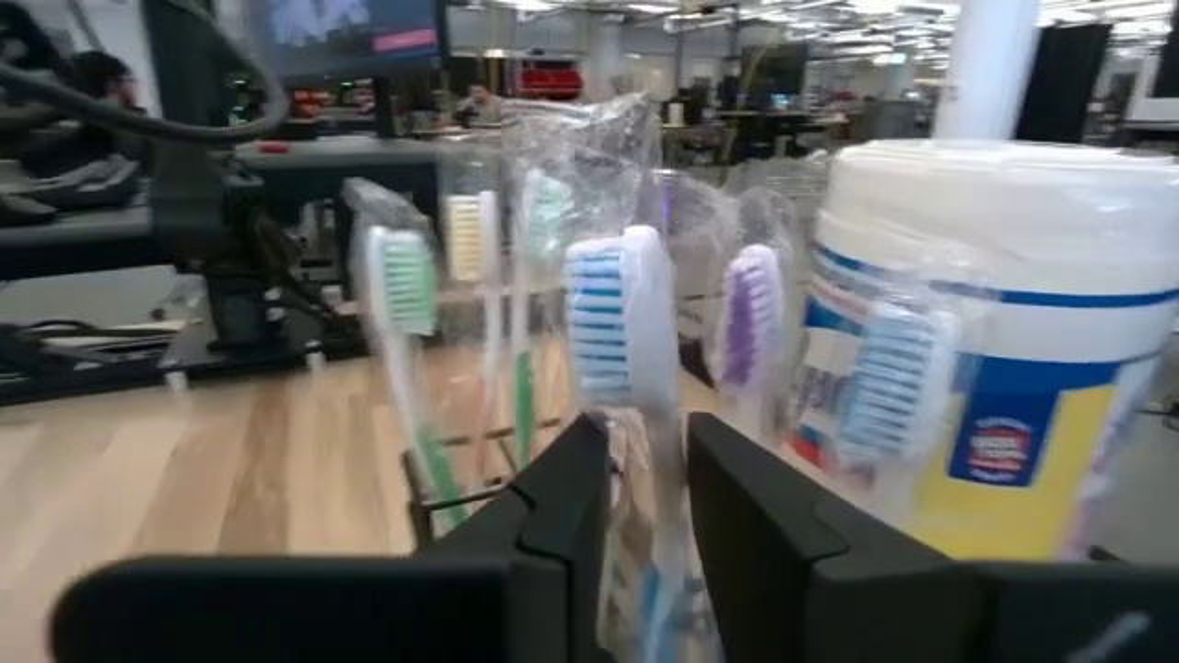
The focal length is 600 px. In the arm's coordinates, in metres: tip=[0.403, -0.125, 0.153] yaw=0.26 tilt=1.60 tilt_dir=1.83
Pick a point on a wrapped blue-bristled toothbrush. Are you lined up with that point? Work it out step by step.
Wrapped blue-bristled toothbrush: pixel (618, 332)
Spot straight below the gripper: below the picture
Offset right in the picture ≈ -0.006 m
Offset up in the picture ≈ -0.010 m (as if seen from straight overhead; perspective puts the point's pixel above the landing spot)
Picture right, in the arm's axes = (cos(yaw), sin(yaw)) = (cos(0.26), sin(0.26)) = (0.966, 0.257)
Picture up, in the arm's axes = (-sin(yaw), cos(yaw)) = (-0.257, 0.966)
Move = offset right * picture right + offset up * picture up = -0.006 * (0.966, 0.257) + (-0.010) * (-0.257, 0.966) = (-0.003, -0.011) m
Target = tip + move = (0.403, -0.125) + (-0.003, -0.011) = (0.400, -0.136) m
Length of the move = sqrt((-0.003)^2 + (-0.011)^2) = 0.011 m
Lined up (within 0.02 m)? 0.011 < 0.02, so yes
